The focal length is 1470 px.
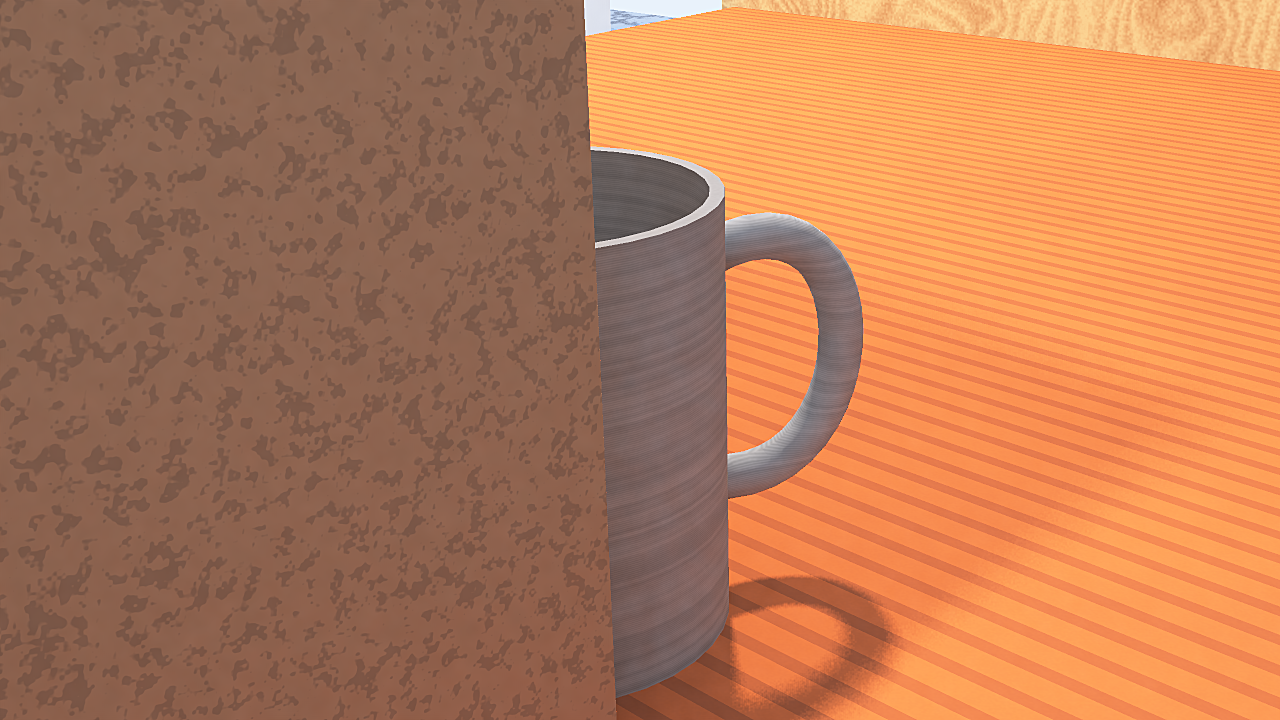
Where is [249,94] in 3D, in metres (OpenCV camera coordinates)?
(-0.044, -0.030, 0.167)

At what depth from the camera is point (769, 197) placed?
617 mm

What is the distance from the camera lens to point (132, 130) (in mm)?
160

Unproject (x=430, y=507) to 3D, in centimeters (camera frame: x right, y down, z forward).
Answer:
(-2.9, 2.0, 20.0)

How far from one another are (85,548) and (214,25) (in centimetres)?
6.2

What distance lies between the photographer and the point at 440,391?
19.6cm

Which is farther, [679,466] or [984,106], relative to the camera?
[984,106]

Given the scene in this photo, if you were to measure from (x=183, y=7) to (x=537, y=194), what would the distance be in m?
0.054

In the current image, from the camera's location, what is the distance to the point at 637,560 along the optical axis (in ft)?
0.924

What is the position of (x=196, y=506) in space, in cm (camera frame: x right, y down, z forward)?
(-5.4, 1.8, 17.8)

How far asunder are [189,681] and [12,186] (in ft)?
0.217

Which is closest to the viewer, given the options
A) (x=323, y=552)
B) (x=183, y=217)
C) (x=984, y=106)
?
(x=183, y=217)

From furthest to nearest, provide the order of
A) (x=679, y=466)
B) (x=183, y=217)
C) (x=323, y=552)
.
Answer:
(x=679, y=466)
(x=323, y=552)
(x=183, y=217)

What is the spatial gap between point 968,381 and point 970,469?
5.8 cm

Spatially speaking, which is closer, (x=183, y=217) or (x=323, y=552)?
(x=183, y=217)

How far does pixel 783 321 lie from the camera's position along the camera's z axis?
1.579 ft

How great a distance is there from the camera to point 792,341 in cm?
46.4

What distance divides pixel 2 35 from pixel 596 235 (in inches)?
7.35

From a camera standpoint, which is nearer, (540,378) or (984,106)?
(540,378)

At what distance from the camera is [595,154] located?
1.050 ft

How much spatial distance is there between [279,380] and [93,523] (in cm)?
2.7

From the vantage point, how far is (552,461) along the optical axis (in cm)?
21.2

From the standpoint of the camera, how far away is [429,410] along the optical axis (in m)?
0.196
